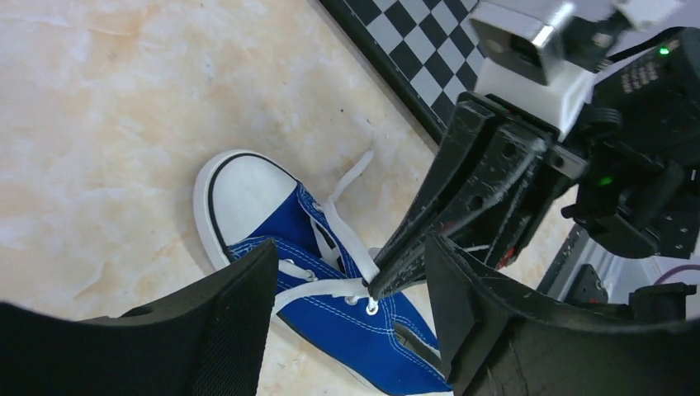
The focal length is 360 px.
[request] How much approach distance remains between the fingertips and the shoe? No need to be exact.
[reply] 7 centimeters
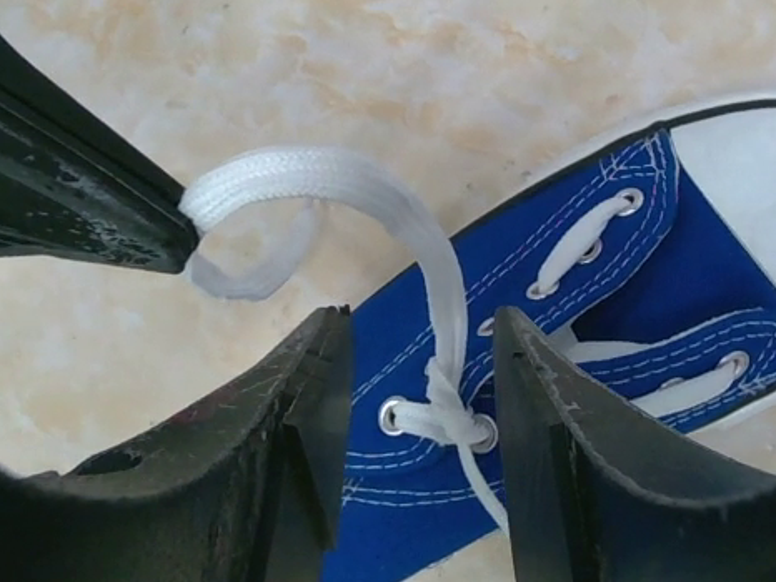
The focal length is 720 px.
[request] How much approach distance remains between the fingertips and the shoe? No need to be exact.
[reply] 3 centimeters
